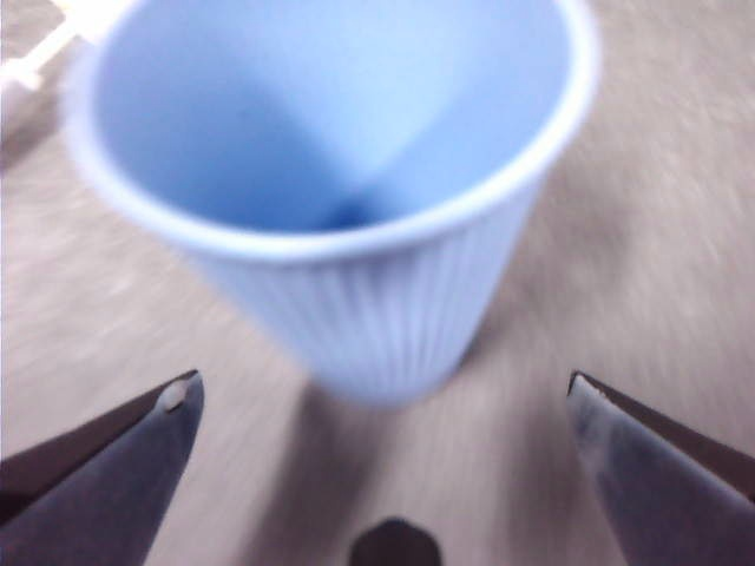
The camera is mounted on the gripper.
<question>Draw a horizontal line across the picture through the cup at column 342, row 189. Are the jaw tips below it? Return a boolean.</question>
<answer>True</answer>
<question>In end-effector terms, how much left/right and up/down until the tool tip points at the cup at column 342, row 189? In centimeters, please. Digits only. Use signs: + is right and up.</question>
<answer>(-1.2, 4.4)</answer>
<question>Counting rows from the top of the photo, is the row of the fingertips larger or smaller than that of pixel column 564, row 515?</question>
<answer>Smaller</answer>
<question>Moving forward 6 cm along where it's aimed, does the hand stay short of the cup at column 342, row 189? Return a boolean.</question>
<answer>False</answer>
